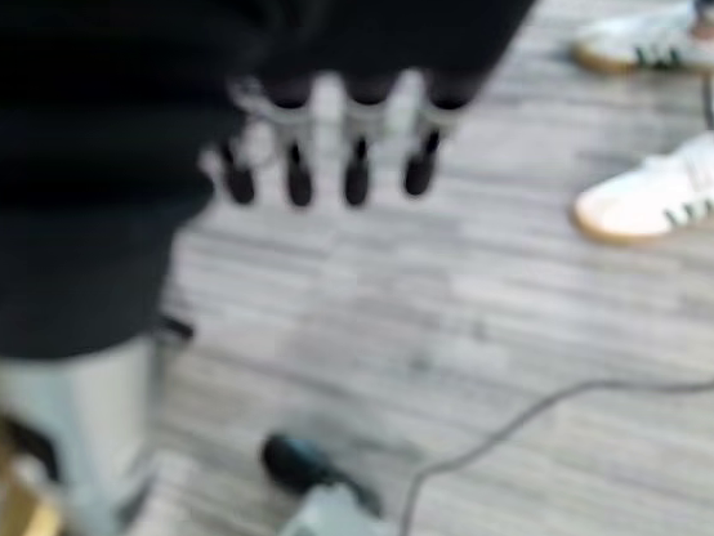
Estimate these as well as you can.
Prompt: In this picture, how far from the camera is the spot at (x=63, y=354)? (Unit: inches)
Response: Looks like 3.9 inches.

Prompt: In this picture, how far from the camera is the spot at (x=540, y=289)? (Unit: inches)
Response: Looks like 26.3 inches.

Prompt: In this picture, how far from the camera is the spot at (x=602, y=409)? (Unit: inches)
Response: Looks like 23.1 inches.

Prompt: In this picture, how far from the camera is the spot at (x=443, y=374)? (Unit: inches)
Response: Looks like 24.7 inches.

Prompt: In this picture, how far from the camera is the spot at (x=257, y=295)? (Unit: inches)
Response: Looks like 28.1 inches.

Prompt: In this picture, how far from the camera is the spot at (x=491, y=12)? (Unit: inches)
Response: Looks like 3.7 inches.

